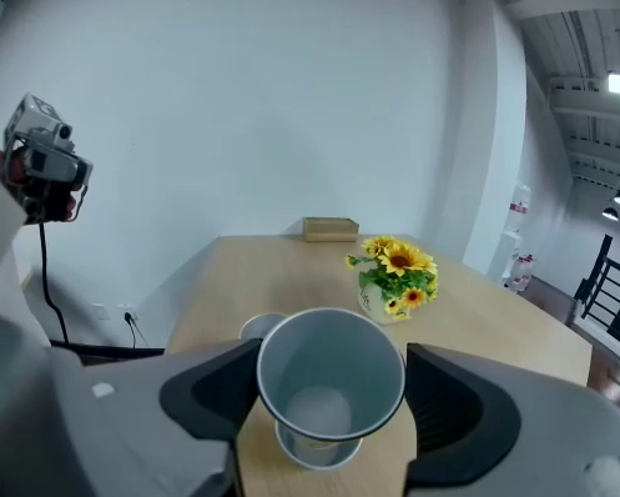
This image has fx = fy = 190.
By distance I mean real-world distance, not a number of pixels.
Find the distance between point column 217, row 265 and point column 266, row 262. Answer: 14.8 centimeters
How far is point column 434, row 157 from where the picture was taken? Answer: 90.3 centimeters
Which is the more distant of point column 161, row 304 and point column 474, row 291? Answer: point column 161, row 304
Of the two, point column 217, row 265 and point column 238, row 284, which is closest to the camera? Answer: point column 238, row 284
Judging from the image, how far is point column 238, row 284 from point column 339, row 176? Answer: 63.6 centimeters
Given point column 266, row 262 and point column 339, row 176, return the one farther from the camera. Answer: point column 339, row 176
